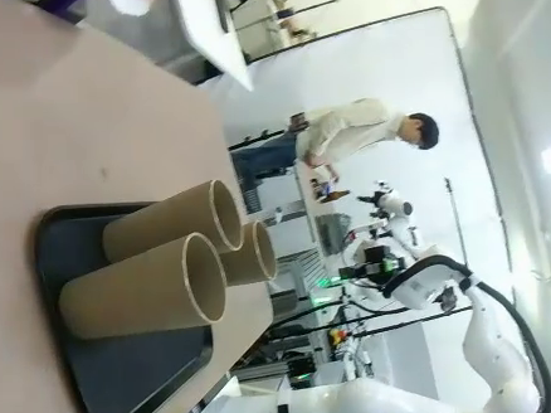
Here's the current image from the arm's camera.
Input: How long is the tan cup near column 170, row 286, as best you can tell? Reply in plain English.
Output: It comes to about 0.167 m.
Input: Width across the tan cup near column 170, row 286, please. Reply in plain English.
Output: Close to 0.070 m.
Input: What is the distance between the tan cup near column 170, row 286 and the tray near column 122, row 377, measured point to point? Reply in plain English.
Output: Straight line: 0.205 m.
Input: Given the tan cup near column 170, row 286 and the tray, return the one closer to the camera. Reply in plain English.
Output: The tan cup, it seems.
